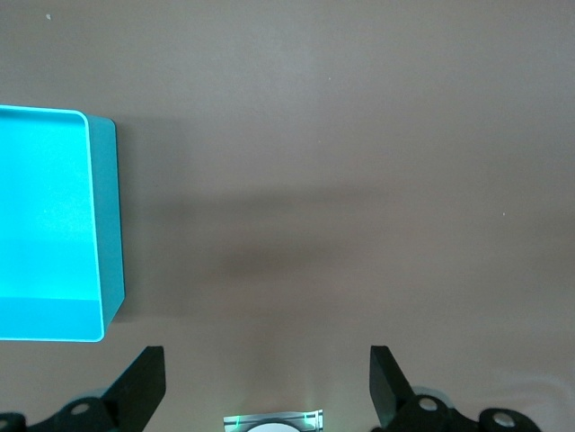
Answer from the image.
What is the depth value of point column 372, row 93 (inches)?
about 20.3in
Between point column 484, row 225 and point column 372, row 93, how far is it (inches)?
about 11.8in
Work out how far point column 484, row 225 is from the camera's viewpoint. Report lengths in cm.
about 59.4cm
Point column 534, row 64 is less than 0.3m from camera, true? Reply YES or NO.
NO
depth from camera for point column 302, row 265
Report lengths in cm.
about 59.3cm
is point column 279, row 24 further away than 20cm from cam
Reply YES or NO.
YES
